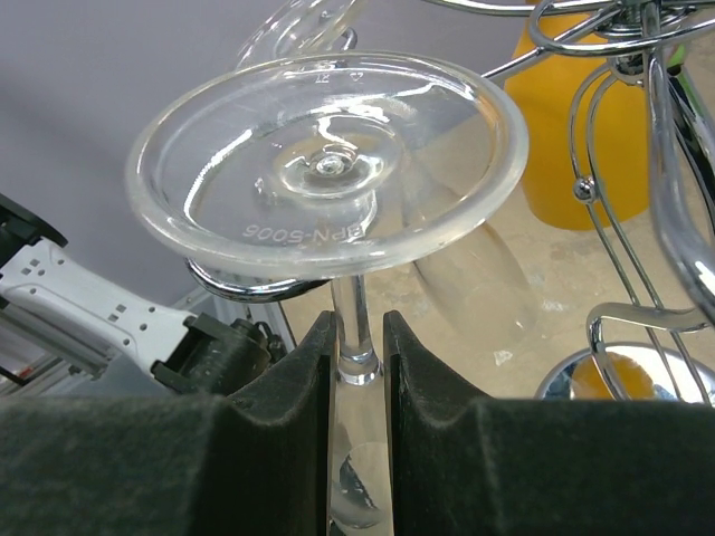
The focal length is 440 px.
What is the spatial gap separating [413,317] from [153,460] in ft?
1.50

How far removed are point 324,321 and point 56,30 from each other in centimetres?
53.4

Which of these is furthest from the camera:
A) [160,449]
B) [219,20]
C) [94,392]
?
[94,392]

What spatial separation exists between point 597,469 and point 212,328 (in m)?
0.38

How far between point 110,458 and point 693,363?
399 millimetres

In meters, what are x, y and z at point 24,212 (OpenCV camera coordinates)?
(-0.324, -0.058, 0.412)

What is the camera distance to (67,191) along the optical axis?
55.8 cm

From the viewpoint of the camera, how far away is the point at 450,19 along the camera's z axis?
1.948 ft

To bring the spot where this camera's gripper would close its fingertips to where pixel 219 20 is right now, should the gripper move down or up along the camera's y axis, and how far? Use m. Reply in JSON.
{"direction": "up", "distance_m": 0.306}

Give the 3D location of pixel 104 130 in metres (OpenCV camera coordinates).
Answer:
(-0.317, -0.175, 0.528)

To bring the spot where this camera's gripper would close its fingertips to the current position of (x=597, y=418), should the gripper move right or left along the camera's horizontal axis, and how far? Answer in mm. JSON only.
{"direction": "right", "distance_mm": 19}

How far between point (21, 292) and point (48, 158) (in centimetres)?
22.3

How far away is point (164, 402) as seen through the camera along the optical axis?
0.115 feet

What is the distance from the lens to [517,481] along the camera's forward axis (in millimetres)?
31

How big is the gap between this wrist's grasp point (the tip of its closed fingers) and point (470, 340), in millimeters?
307

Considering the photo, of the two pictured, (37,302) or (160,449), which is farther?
(37,302)

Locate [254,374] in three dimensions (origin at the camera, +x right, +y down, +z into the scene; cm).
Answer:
(-9.6, 8.8, 38.1)

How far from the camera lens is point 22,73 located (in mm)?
476

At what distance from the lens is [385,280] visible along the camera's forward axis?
53.4 cm

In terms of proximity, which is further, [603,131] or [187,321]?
[187,321]

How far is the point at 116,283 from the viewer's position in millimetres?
643

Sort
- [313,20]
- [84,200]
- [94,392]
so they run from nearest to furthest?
[313,20]
[84,200]
[94,392]

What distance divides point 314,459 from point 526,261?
1.435ft

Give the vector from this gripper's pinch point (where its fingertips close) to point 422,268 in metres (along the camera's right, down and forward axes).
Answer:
(0.069, -0.022, 0.368)

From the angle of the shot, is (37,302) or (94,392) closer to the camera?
(37,302)

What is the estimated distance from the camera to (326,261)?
84mm

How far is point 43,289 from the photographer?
0.39 metres
